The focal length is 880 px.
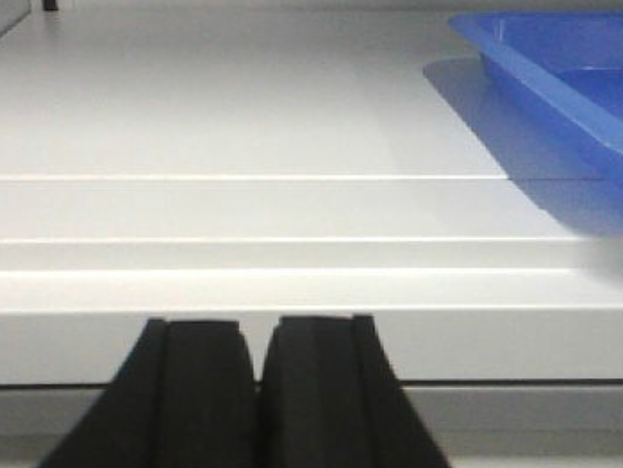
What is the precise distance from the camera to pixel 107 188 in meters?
0.317

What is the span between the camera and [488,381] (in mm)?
271

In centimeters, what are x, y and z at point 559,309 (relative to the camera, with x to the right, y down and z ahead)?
(7.0, 2.1, 25.8)

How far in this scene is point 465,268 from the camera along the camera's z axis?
27.6 cm

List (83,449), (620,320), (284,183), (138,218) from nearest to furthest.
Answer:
1. (83,449)
2. (620,320)
3. (138,218)
4. (284,183)

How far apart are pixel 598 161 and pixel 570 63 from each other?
0.632 feet

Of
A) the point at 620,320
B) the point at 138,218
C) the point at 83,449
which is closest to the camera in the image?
the point at 83,449

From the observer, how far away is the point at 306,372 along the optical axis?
0.106 m

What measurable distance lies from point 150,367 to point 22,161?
25.7cm

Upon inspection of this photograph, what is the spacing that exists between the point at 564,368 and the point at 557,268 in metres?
0.031

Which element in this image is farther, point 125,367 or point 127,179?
point 127,179

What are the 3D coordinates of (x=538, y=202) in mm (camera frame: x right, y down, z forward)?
(78, -11, 312)

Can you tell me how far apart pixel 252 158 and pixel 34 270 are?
4.31 inches

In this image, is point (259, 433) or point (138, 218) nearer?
point (259, 433)

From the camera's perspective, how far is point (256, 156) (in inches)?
13.76

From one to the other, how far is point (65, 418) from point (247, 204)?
93mm

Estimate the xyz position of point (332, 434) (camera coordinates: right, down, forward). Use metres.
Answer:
(0.002, 0.021, 0.094)

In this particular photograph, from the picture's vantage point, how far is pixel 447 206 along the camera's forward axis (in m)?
0.308

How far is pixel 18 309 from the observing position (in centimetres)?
24.7

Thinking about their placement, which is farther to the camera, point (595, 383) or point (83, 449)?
point (595, 383)

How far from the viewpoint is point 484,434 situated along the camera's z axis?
0.925 feet

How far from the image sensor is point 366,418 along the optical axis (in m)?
0.097

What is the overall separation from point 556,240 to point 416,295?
0.053 metres
